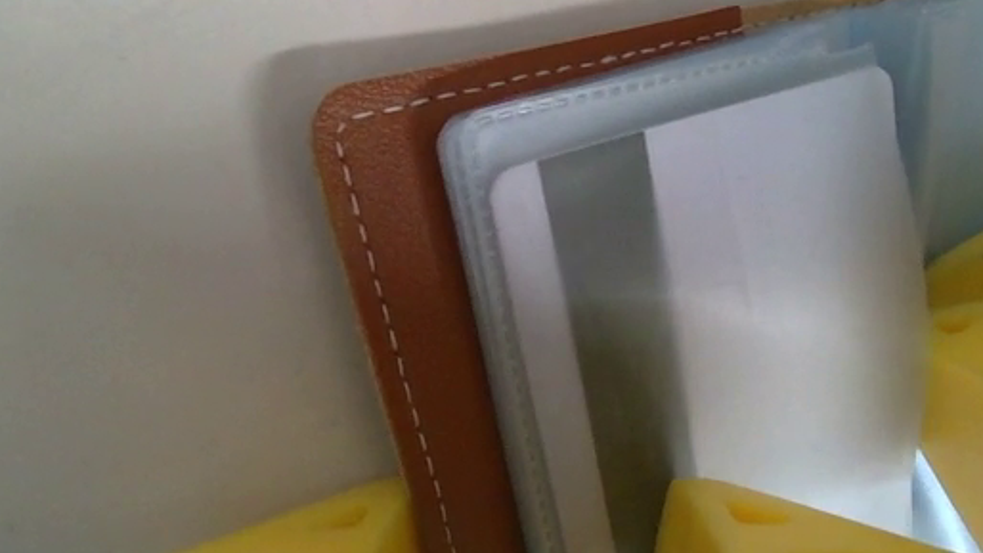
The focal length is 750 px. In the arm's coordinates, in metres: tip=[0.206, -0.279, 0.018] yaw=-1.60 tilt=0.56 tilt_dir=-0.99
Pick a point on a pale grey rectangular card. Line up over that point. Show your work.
Pale grey rectangular card: at (785, 312)
Spot straight below the gripper: (548, 514)
Gap right in the picture: about 0.031 m
Gap up in the picture: about 0.023 m
Picture right, in the arm's axes = (cos(yaw), sin(yaw)) = (cos(-1.60), sin(-1.60)) = (-0.029, -1.000)
Picture up, in the arm's axes = (-sin(yaw), cos(yaw)) = (1.000, -0.029)
Move = gap right * picture right + gap up * picture up = 0.031 * (-0.029, -1.000) + 0.023 * (1.000, -0.029) = (0.022, -0.032) m
New position = tip + move = (0.206, -0.279) + (0.022, -0.032) = (0.228, -0.311) m
Length of the move = sqrt(0.022^2 + (-0.032)^2) = 0.039 m
Already lined up (within 0.02 m)? 0.039 >= 0.02, so no
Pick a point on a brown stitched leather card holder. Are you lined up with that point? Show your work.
Brown stitched leather card holder: at (402, 274)
Spot straight below the gripper: (548, 514)
Gap right in the picture: about -0.018 m
Gap up in the picture: about 0.032 m
Picture right, in the arm's axes = (cos(yaw), sin(yaw)) = (cos(-1.60), sin(-1.60)) = (-0.029, -1.000)
Picture up, in the arm's axes = (-sin(yaw), cos(yaw)) = (1.000, -0.029)
Move = gap right * picture right + gap up * picture up = -0.018 * (-0.029, -1.000) + 0.032 * (1.000, -0.029) = (0.033, 0.017) m
New position = tip + move = (0.206, -0.279) + (0.033, 0.017) = (0.239, -0.262) m
Length of the move = sqrt(0.033^2 + 0.017^2) = 0.037 m
Lined up (within 0.02 m)? 0.037 >= 0.02, so no
